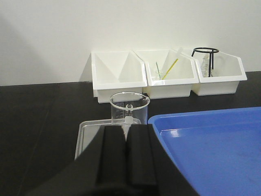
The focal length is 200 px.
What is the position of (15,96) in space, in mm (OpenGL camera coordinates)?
(-349, -21, -640)

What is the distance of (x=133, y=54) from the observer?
0.70 meters

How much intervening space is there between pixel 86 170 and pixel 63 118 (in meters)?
0.46

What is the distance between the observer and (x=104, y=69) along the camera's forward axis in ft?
2.49

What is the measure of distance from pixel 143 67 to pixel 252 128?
311 mm

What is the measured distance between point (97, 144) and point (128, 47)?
0.69m

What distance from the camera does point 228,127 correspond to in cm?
47.1

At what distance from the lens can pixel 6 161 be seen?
0.37 meters

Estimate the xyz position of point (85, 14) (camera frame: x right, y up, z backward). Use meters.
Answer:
(-0.139, 0.259, -0.692)

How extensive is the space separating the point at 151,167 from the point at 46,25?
0.71 metres

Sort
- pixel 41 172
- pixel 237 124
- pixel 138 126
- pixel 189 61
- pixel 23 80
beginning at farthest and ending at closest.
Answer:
pixel 23 80
pixel 189 61
pixel 237 124
pixel 41 172
pixel 138 126

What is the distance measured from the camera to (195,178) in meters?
0.33

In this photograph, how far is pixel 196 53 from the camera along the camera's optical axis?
0.71 metres

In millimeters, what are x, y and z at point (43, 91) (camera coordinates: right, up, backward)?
(-277, -7, -673)

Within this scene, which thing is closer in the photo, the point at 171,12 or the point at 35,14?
the point at 35,14

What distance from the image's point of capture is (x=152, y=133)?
0.369 ft

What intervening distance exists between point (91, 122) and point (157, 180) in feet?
1.39

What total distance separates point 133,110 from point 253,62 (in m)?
0.78

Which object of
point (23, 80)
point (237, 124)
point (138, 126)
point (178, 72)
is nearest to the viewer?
point (138, 126)

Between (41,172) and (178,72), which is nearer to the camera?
(41,172)

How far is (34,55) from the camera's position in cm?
71.2

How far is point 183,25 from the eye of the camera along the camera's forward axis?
2.517ft
